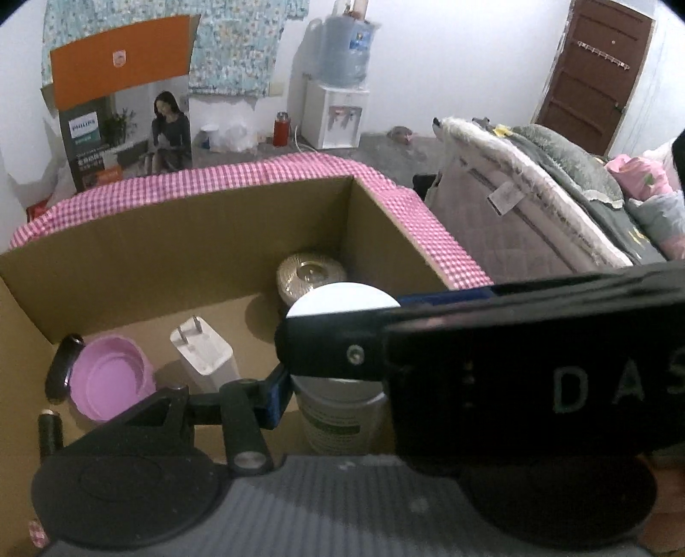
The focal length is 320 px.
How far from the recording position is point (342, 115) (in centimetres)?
149.7

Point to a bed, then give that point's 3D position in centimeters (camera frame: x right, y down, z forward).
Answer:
(556,193), at (37.1, -17.0, 45.2)

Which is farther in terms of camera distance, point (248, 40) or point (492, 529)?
point (248, 40)

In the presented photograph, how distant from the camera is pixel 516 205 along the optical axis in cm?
53.0

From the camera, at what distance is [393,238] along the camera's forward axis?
21.4 centimetres

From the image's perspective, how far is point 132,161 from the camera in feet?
2.668

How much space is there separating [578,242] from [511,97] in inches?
95.98

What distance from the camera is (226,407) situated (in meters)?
0.085

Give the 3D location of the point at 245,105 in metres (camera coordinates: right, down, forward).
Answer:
(-0.539, -0.988, 1.435)

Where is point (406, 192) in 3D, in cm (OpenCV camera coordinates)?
(9.1, -14.9, 46.2)

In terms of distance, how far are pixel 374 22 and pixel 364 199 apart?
1574 mm

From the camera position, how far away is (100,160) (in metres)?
0.731

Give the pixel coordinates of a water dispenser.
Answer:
[338,81]

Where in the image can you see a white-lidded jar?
[338, 385]

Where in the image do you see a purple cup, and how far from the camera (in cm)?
[111,377], 19.4 cm

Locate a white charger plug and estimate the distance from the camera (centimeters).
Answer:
(203, 358), 18.4 centimeters

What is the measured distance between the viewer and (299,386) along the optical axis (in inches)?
4.68

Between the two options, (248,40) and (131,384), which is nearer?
(131,384)

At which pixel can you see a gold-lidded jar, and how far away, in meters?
(311, 276), 0.255 meters

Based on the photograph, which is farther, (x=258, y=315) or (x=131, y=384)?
(x=258, y=315)

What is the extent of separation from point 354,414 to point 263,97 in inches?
69.81

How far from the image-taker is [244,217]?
228 millimetres

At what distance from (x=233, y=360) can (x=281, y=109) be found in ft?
5.716
